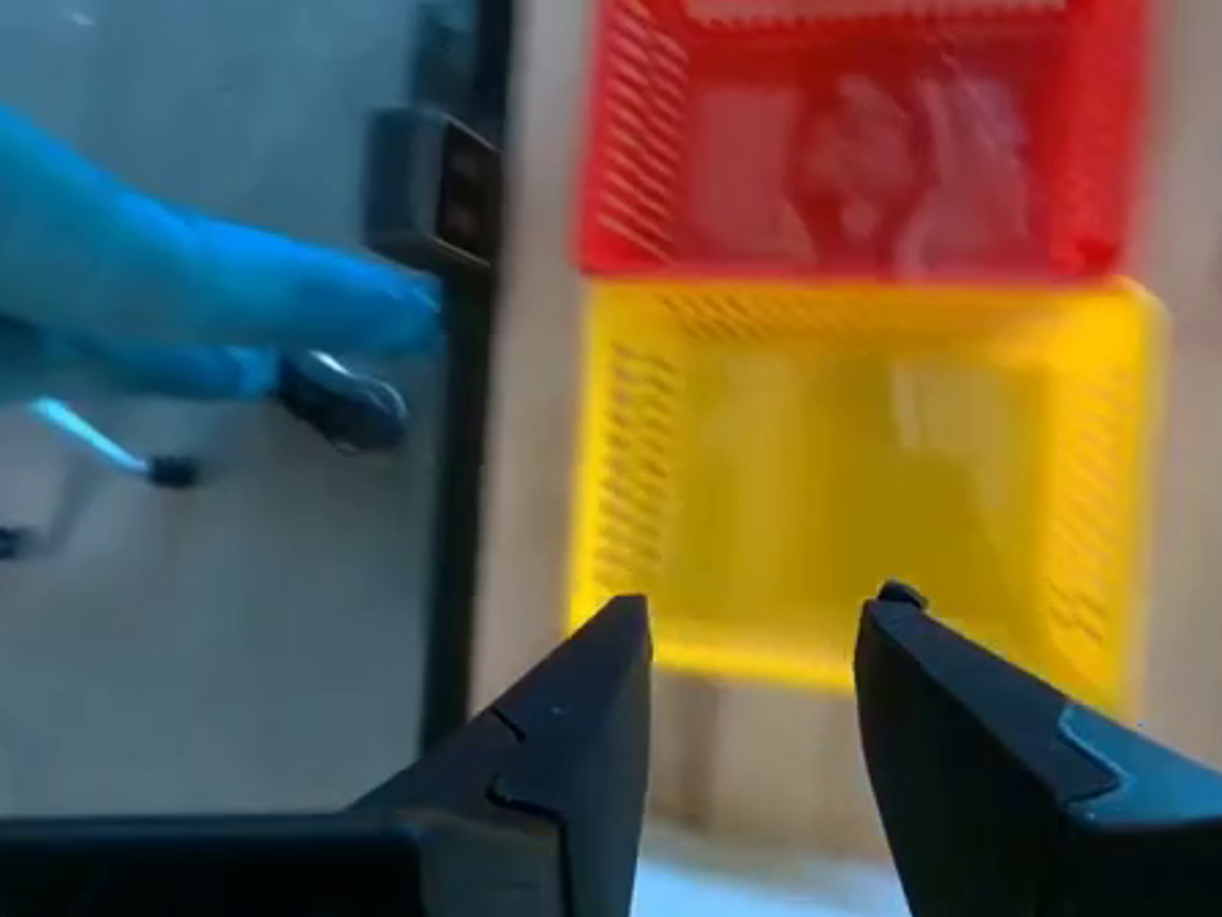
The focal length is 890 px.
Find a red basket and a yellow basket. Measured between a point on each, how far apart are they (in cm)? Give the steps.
Red basket: pixel (850, 131), depth ≈ 28.6 cm
Yellow basket: pixel (850, 436), depth ≈ 29.0 cm
Gap in the image plane ≈ 9.9 cm
Depth gap = 29.0 − 28.6 = 0.4 cm
Total distance = √(gap in the image plane² + depth gap²) = √(9.9² + 0.4²) = 9.9 cm
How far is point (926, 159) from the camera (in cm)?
28.0
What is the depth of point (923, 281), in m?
0.241
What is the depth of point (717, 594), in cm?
30.1
